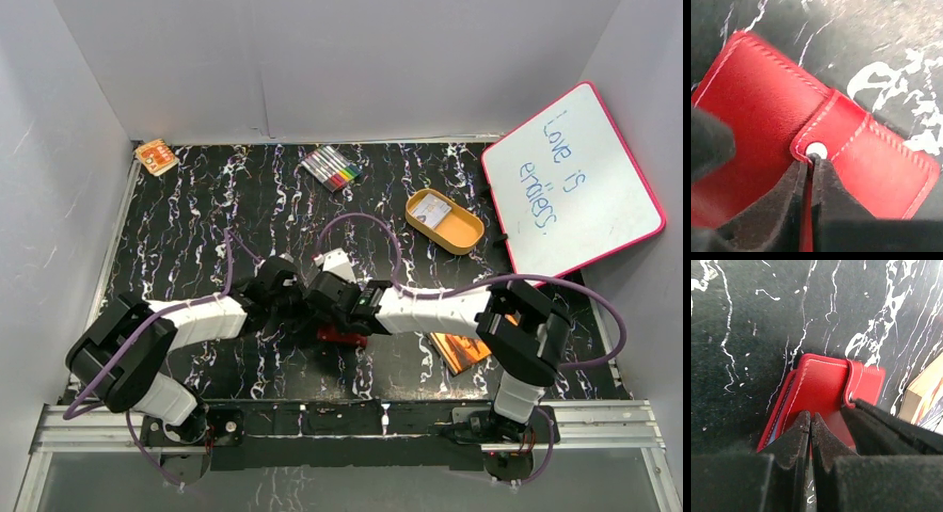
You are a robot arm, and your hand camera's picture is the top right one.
[request] Checking: how far is the surface at column 930, row 15 from my camera right now, in inches? Leave out the unit.
[reply] 6.1
[request] What's the z-distance of the silver stud at column 815, row 150 from the camera, in inches? Leave out the unit.
[reply] 5.8
[request] Distance of the surface at column 794, row 228 from the lens, in inches? Leave out the unit.
[reply] 3.7
[request] From the camera, how far is the surface at column 816, row 137, in inches? Leave out the unit.
[reply] 5.8
[request] What's the depth to the surface at column 802, row 96, in inches? Leave out the unit.
[reply] 5.8
[request] Distance between the surface at column 890, row 187 and the silver stud at column 815, row 150 please
Answer in inches. Leave out the unit.
[reply] 1.4
